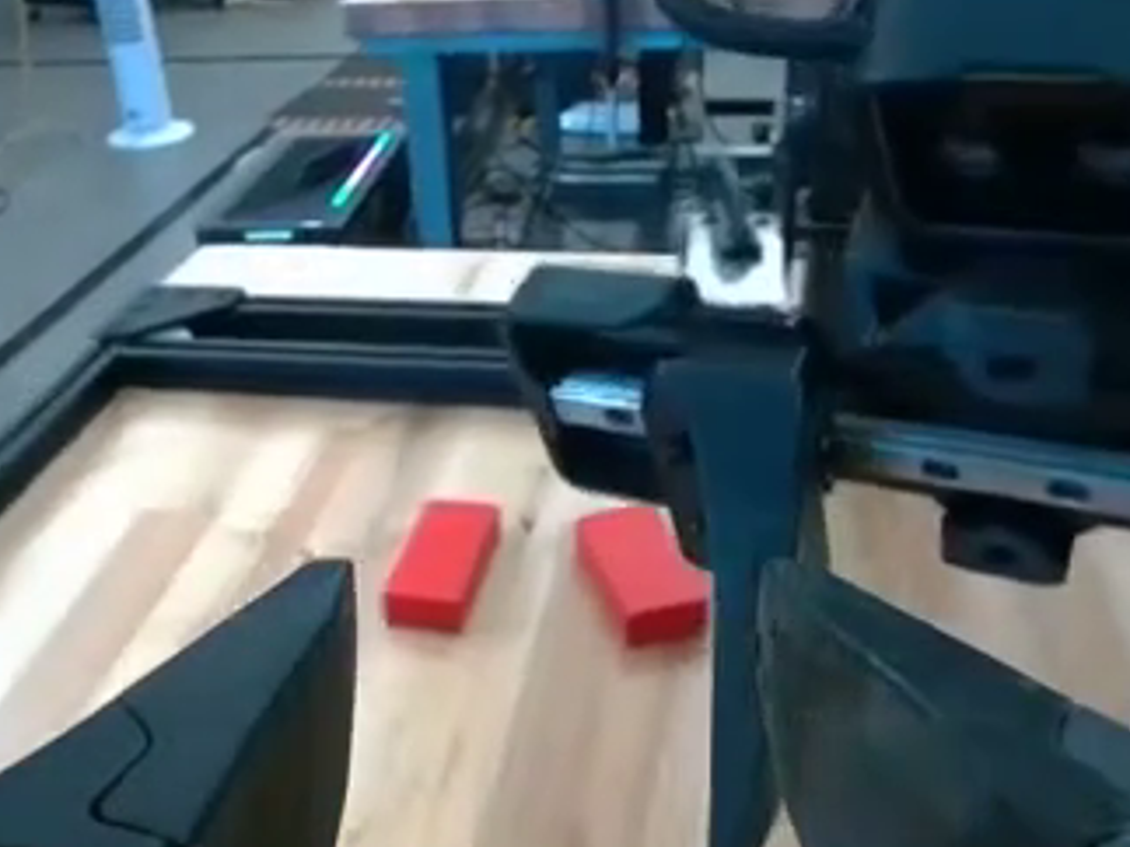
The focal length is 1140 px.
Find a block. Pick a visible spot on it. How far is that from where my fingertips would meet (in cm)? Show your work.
Where the fingertips would meet: pixel (571, 618), depth ≈ 11.0 cm
Block: pixel (439, 572), depth ≈ 41.2 cm
Ahead = object depth - fingertip depth = 41.2 - 11.0 = 30.2 cm
Right of the fingertips ≈ -2.0 cm
Down from the fingertips ≈ 3.6 cm
Distance = √(ahead² + right² + down²) = √(30.2² + (-2.0)² + 3.6²) = 30.5 cm
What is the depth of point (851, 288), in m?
0.191
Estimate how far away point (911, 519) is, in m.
0.440
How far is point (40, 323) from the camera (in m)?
2.678
